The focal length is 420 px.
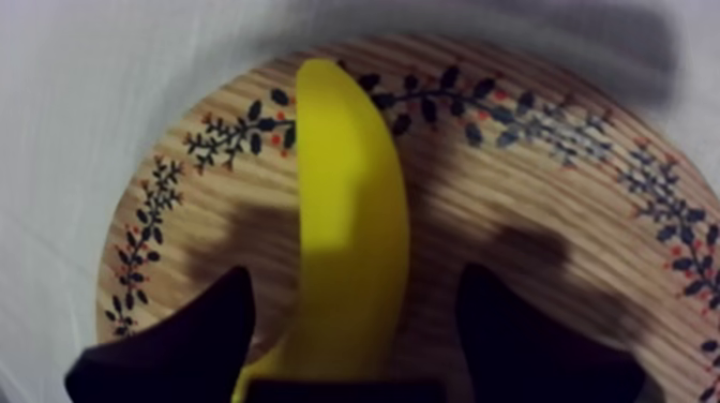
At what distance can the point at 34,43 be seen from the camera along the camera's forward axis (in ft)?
0.59

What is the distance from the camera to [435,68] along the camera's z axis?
0.398 feet

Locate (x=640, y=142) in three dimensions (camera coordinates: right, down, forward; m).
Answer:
(0.082, -0.019, 0.108)

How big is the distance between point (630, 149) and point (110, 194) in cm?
21.7

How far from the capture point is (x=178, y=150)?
0.15 m

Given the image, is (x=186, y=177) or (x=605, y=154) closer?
(x=605, y=154)

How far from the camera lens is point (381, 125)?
114 mm

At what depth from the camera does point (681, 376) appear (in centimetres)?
11.4

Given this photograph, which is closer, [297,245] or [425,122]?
[425,122]

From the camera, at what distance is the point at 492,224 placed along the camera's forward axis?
0.13m

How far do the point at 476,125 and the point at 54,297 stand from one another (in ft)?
0.84

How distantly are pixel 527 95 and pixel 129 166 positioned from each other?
0.17 meters

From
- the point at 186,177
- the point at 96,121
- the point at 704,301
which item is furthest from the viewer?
the point at 96,121

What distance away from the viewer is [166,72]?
158mm

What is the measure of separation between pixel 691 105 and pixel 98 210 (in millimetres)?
263

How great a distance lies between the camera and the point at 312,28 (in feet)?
0.46

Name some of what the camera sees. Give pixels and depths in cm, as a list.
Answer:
- banana [348,236]: 10.8 cm

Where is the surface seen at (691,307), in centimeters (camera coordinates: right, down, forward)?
(11.1, 3.6, 11.0)
